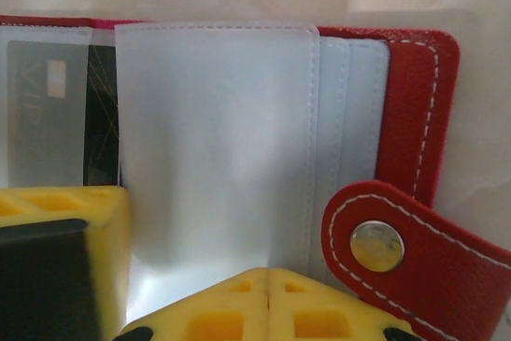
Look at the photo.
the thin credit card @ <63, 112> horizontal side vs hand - Left.
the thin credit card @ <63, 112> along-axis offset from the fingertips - 3.9 centimeters.
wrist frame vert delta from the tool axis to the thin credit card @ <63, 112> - Up by 3.3 centimeters.
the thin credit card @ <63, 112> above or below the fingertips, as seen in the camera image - Above.
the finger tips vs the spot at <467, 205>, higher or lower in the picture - Lower.
